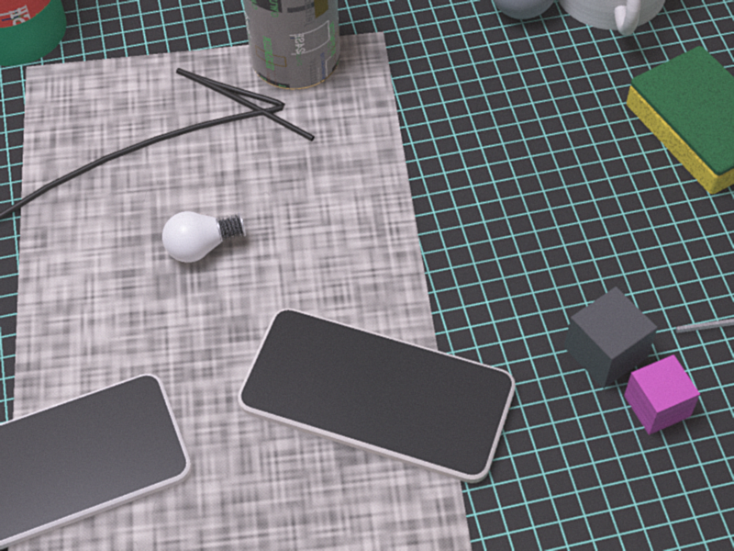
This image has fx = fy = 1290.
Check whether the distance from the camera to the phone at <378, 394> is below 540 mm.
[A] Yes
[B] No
[B]
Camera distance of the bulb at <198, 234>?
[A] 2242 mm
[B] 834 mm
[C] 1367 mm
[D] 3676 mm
[B]
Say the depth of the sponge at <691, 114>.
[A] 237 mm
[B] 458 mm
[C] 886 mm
[C]
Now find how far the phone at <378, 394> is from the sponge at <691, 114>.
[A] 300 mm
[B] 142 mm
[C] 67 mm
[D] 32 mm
[A]
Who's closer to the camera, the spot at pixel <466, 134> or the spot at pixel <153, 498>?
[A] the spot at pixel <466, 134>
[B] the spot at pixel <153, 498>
[B]
